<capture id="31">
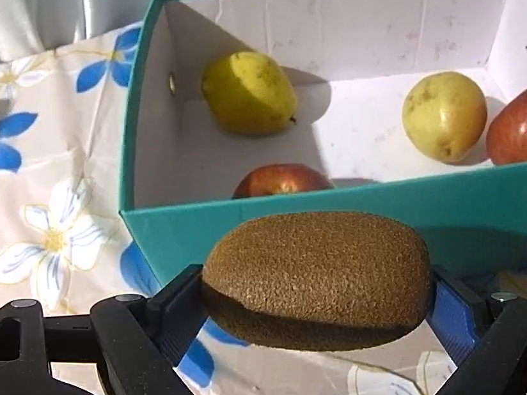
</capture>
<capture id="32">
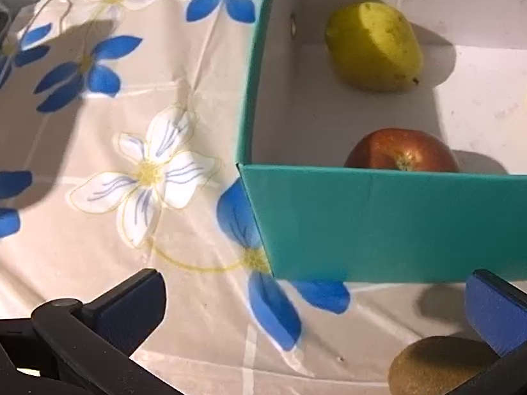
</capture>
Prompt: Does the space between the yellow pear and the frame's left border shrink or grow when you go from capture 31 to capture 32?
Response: grow

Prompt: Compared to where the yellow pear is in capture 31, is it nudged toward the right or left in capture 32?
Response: right

